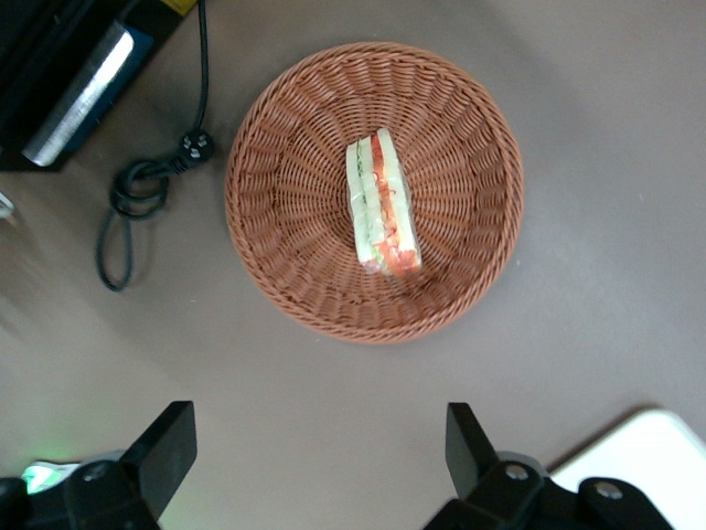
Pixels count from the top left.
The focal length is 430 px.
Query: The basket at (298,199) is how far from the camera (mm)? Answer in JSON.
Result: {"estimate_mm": 468}
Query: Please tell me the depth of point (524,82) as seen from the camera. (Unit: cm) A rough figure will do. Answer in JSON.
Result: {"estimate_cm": 43}
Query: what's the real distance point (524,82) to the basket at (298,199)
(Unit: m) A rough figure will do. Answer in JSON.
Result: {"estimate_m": 0.26}
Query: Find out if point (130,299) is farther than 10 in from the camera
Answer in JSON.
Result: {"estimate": true}
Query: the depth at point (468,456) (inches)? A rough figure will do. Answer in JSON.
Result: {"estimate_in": 5}
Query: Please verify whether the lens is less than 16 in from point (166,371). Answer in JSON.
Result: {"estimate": false}
